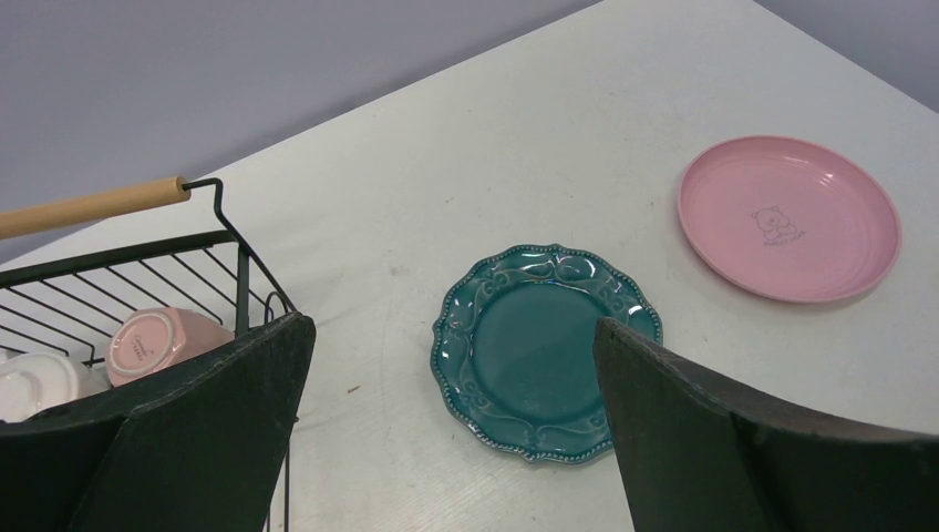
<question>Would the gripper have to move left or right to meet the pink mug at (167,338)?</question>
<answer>left</answer>
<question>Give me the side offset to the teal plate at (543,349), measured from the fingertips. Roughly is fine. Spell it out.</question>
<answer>right seven centimetres</answer>
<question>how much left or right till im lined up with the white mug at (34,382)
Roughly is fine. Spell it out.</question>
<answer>left thirty-six centimetres</answer>
